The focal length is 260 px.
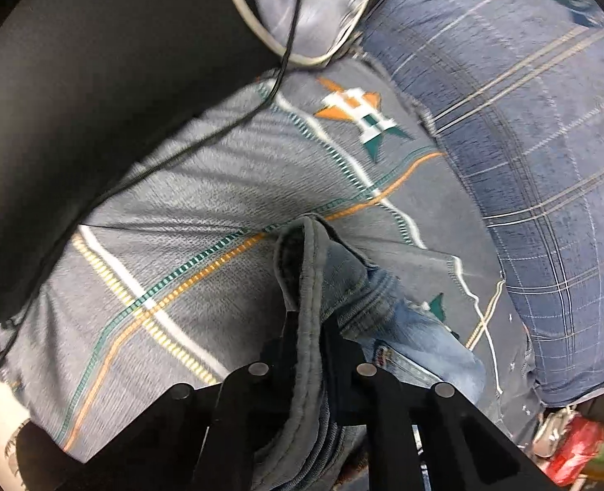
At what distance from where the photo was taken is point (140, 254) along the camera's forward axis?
0.438ft

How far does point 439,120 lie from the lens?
0.754 ft

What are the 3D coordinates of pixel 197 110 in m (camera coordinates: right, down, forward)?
(-0.072, -0.093, 0.149)

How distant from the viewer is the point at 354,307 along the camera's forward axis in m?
0.123

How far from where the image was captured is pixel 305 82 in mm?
189

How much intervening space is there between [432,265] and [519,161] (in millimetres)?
165

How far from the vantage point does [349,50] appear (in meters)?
0.215

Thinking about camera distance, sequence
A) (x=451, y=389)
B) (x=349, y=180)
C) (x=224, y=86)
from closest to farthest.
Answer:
1. (x=451, y=389)
2. (x=224, y=86)
3. (x=349, y=180)

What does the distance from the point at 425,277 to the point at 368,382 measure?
0.162m

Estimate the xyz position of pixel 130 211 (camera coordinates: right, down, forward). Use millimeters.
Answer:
(-108, -22, 134)

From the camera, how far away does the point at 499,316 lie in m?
0.269

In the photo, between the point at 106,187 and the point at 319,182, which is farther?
the point at 319,182

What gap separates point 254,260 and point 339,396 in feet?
0.341

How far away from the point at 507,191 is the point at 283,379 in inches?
12.23

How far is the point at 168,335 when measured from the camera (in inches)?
5.24

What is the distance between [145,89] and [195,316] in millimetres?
139

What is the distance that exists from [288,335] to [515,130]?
28.7cm

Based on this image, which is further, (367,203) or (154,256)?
(367,203)

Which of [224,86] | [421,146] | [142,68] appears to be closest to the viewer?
[142,68]

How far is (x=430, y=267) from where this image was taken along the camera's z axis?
0.208m

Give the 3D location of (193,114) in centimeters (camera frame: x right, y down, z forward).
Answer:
(-7.5, -9.0, 14.9)

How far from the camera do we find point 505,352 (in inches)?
10.71

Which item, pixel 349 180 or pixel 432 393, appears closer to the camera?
pixel 432 393
